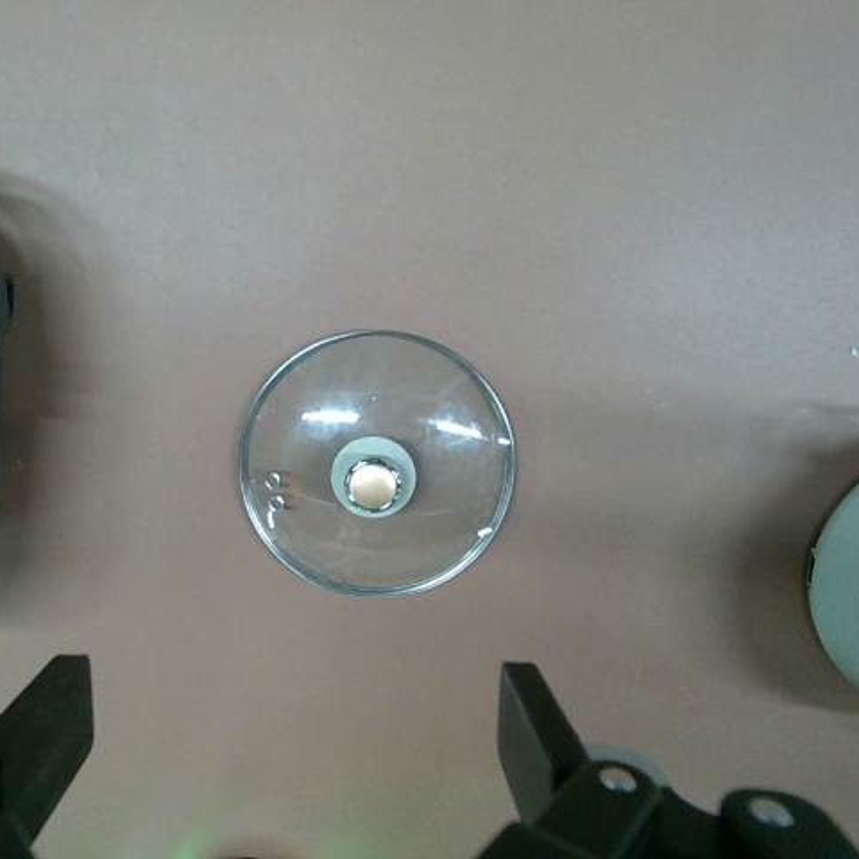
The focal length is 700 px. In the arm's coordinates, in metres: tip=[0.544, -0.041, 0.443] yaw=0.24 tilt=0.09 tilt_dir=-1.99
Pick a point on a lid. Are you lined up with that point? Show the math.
Lid: at (376, 446)
Going straight down, the gripper lands at: (356, 427)
Gap right in the image ≈ 0.018 m
Gap up in the image ≈ -0.012 m
Image right, in the arm's axes = (cos(yaw), sin(yaw)) = (cos(0.24), sin(0.24)) = (0.971, 0.238)
Image up, in the arm's axes = (-sin(yaw), cos(yaw)) = (-0.238, 0.971)
Move = gap right · image right + gap up · image up = 0.018 · (0.971, 0.238) + (-0.012) · (-0.238, 0.971) = (0.020, -0.007) m
Target = tip + move = (0.544, -0.041) + (0.020, -0.007) = (0.564, -0.048) m
Length of the move = √(0.020² + (-0.007)²) = 0.021 m
Lined up (within 0.02 m)? 0.021 ≥ 0.02, so no
